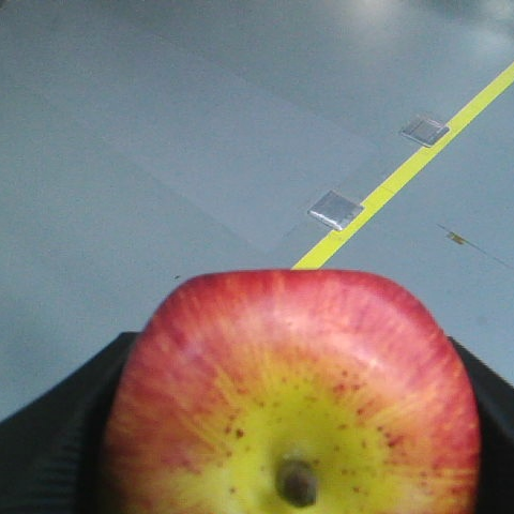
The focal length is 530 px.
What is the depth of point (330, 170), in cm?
159.2
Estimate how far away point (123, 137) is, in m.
1.74
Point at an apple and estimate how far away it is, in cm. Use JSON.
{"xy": [280, 391], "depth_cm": 8.8}
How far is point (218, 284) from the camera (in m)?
0.10
